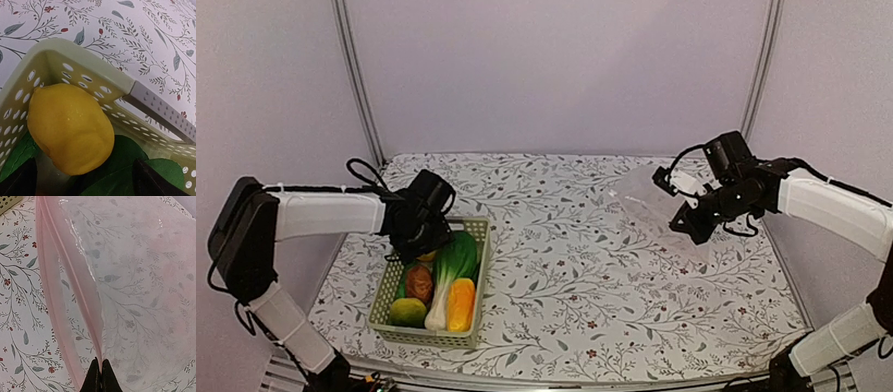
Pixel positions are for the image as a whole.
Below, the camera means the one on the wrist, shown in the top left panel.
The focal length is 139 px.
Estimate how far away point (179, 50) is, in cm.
19.9
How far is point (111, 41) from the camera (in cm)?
18.0
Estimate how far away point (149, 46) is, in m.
0.188
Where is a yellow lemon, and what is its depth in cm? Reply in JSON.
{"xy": [71, 128], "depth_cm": 8.6}
